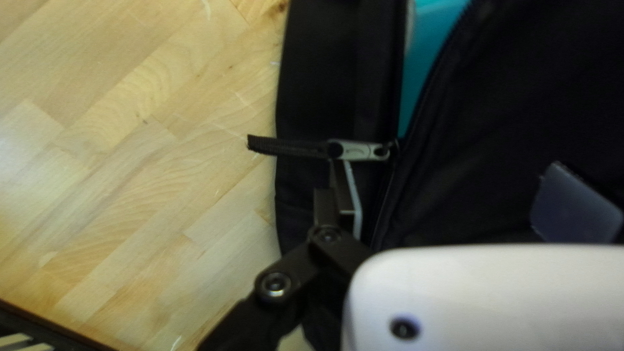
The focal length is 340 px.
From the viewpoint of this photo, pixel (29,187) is 0.236 m away.
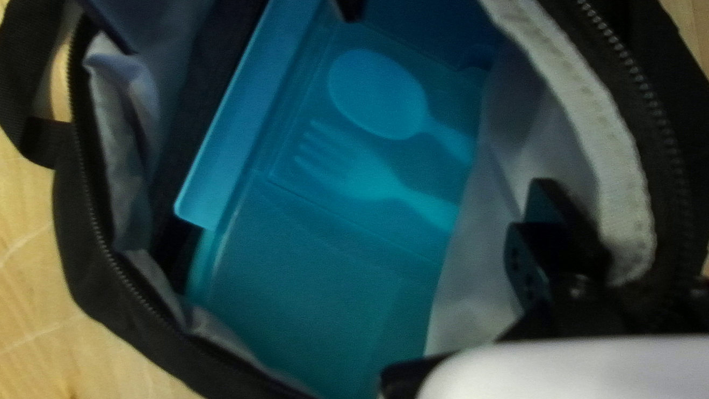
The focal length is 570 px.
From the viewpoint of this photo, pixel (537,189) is 0.150 m away.
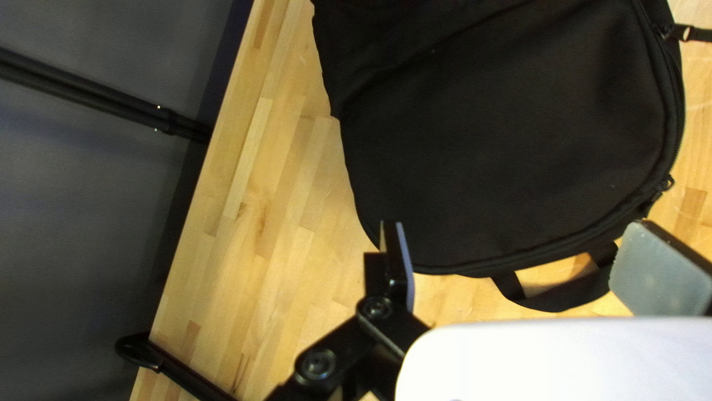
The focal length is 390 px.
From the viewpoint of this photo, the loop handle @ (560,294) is 0.406 m away.
